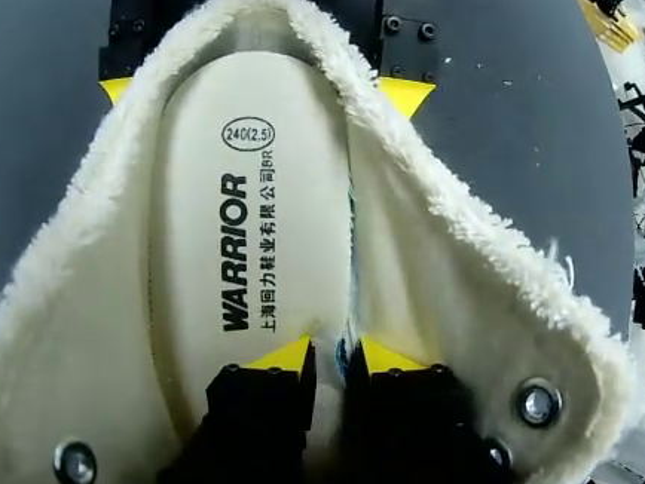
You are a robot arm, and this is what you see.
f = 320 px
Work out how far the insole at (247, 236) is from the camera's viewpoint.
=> 3.8 in
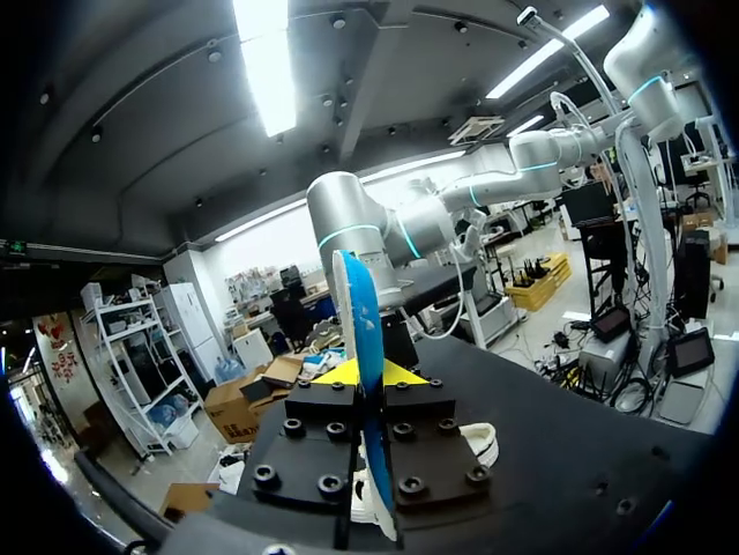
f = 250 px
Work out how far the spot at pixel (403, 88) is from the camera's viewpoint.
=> 124.6 in
